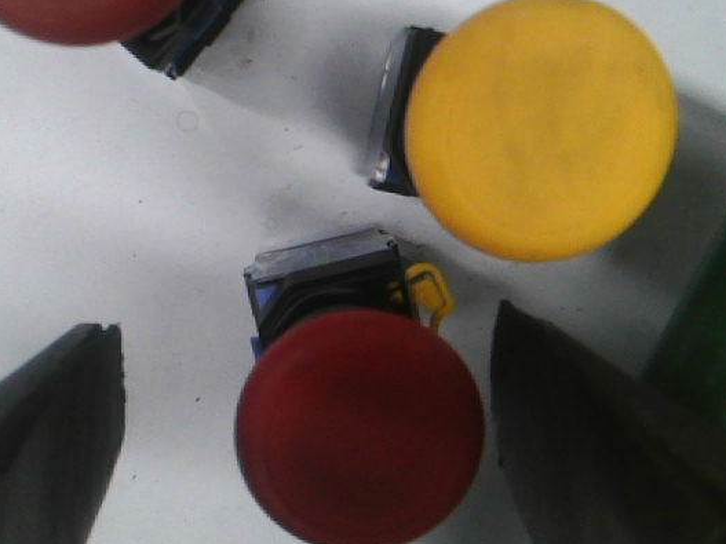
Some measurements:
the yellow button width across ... 3.8 centimetres.
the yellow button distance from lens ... 9.5 centimetres.
